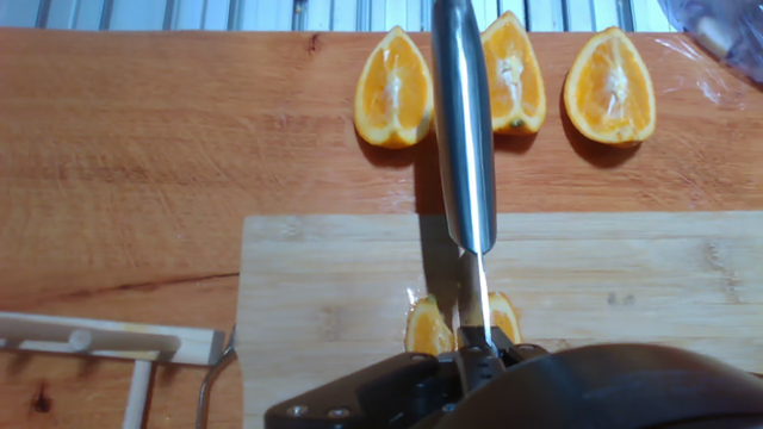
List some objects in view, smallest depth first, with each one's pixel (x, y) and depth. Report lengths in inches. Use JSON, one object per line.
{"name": "orange wedge", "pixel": [427, 333], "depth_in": 10.9}
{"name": "wooden cutting board", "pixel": [322, 299], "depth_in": 12.1}
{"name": "orange wedge", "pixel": [394, 97], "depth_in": 12.7}
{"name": "orange wedge", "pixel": [518, 99], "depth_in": 12.7}
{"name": "orange wedge", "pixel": [609, 98], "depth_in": 12.8}

